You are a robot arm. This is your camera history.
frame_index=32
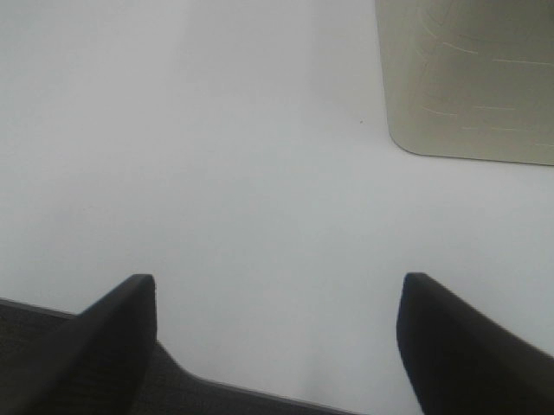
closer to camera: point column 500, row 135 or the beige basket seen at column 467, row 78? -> The beige basket seen at column 467, row 78.
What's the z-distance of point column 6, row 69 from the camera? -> 471 mm.
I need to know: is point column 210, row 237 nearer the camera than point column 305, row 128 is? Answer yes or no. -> Yes.
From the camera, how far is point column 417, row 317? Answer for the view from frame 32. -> 108 mm.
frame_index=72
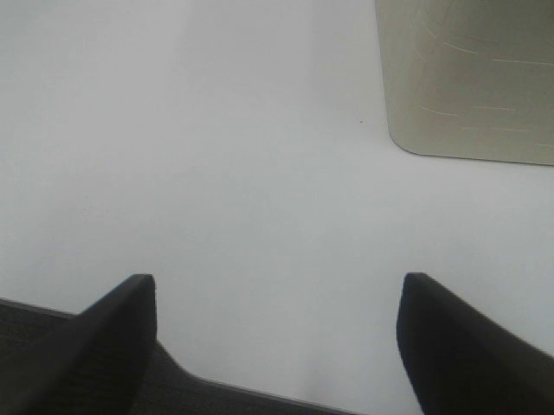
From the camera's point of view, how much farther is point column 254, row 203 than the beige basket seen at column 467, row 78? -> 56 mm.
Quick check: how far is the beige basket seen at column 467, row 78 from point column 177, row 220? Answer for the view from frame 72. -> 258 mm.
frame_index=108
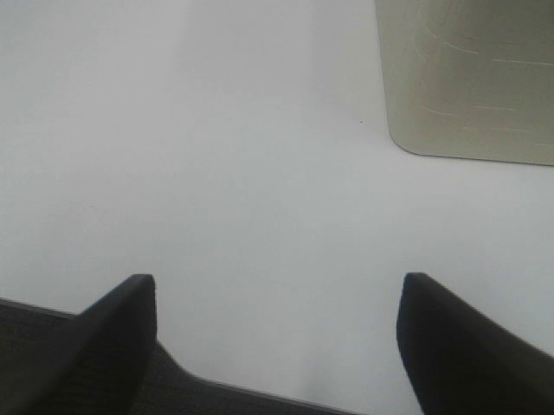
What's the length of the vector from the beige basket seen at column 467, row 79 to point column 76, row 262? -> 336 mm.
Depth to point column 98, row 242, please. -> 360 mm.
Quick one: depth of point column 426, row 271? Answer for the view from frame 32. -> 350 mm.
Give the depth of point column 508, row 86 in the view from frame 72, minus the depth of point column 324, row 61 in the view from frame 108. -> -161 mm.
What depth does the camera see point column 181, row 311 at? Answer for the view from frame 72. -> 329 mm.
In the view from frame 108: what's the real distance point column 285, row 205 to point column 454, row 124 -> 162 mm.
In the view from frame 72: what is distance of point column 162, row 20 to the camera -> 524 mm.
